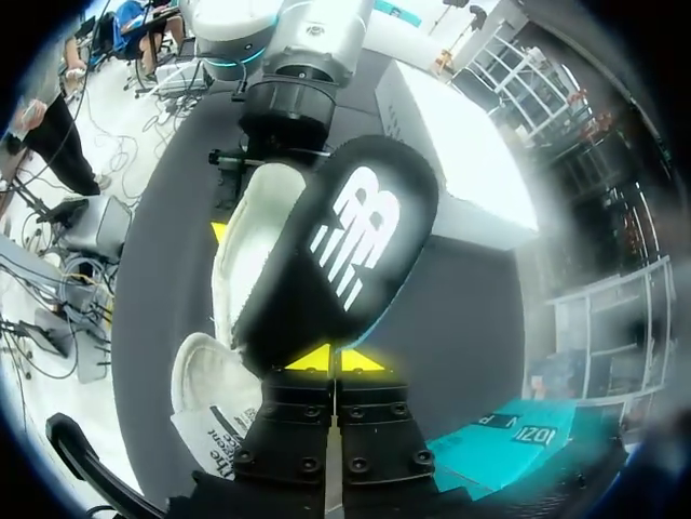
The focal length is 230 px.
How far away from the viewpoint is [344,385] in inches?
3.13

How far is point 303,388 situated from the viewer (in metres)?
0.075

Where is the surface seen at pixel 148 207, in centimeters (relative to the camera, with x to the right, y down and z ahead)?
(-25.0, -7.0, 21.6)

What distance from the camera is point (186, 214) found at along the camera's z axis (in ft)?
0.759

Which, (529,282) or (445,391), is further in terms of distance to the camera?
(529,282)

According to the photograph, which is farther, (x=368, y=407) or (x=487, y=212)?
(x=487, y=212)

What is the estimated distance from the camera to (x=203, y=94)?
1.121 metres

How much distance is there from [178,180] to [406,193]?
295 mm

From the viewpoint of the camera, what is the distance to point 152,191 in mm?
222

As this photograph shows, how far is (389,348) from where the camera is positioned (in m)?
0.261

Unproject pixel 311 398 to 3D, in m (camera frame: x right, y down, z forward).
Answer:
(-0.010, 0.052, 0.075)

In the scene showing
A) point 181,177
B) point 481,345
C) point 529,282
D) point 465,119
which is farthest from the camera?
point 529,282

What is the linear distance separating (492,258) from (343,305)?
40.5cm

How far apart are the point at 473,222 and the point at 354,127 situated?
0.260m

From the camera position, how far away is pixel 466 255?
1.152ft

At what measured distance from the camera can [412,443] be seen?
2.09 inches

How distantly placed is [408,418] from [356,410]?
0.065 feet

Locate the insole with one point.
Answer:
[346,248]
